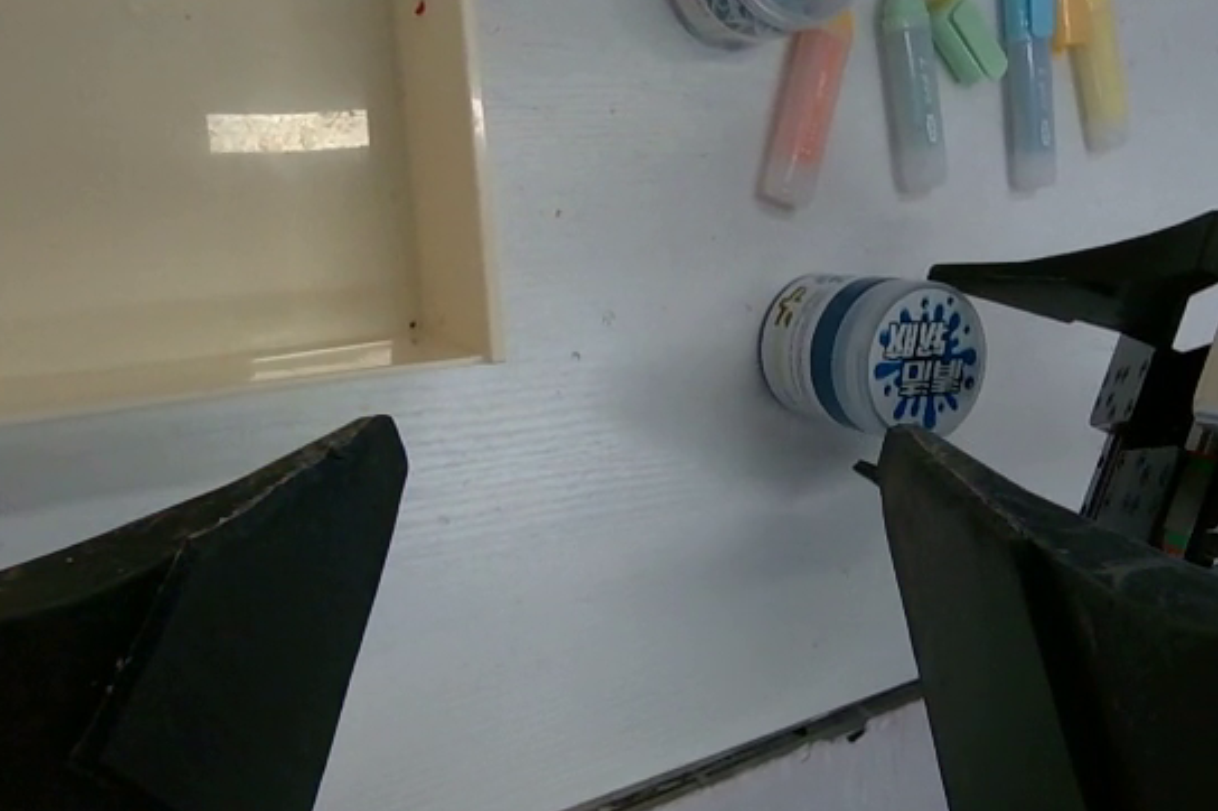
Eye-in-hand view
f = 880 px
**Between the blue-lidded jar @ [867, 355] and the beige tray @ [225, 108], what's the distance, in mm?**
Just about 234 mm.

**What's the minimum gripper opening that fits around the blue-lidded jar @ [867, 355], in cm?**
Something like 5.9 cm.

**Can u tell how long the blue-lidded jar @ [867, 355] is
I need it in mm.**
Roughly 91 mm.

